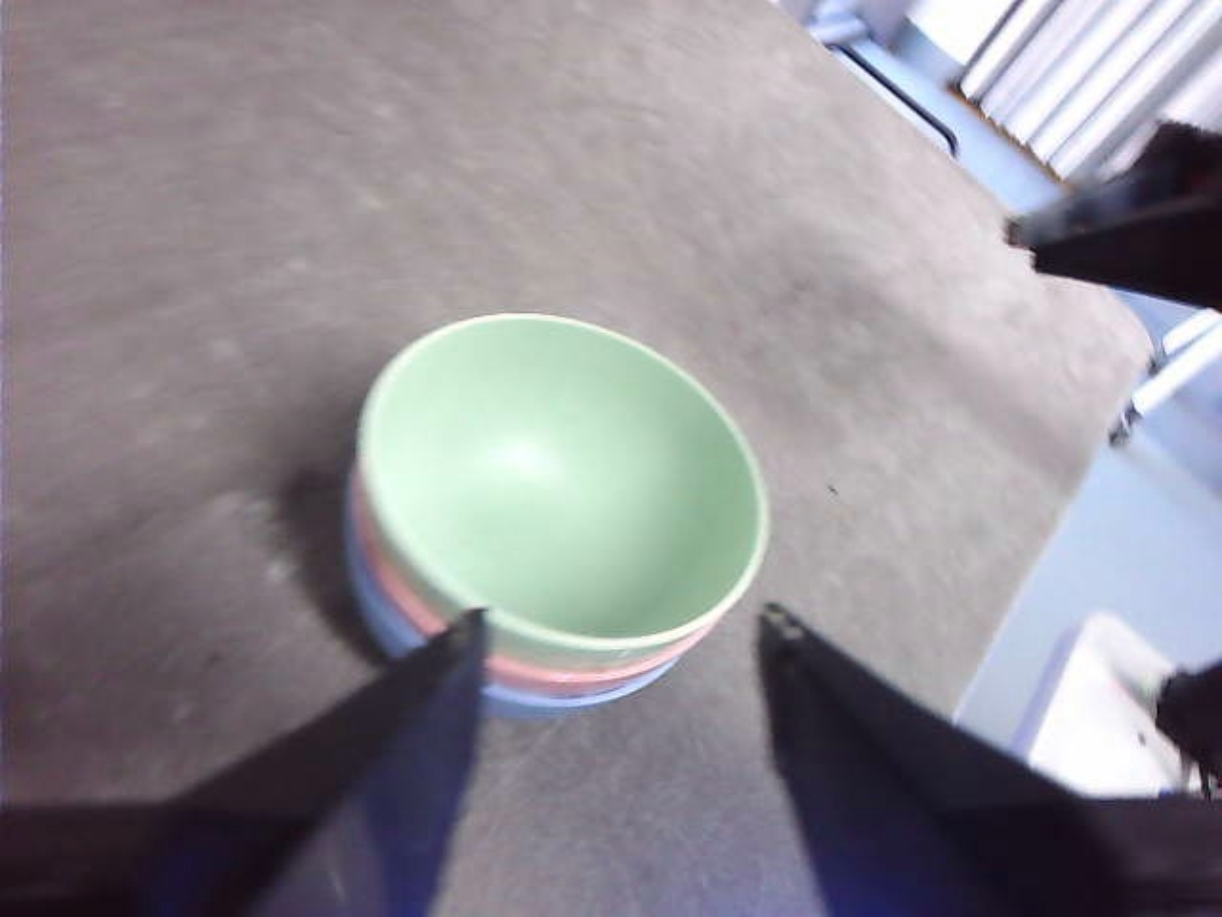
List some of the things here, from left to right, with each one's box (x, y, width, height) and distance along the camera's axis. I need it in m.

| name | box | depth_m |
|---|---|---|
| blue bowl | [344, 508, 334, 210] | 0.300 |
| pink bowl | [351, 480, 361, 215] | 0.278 |
| green bowl | [359, 313, 409, 348] | 0.399 |

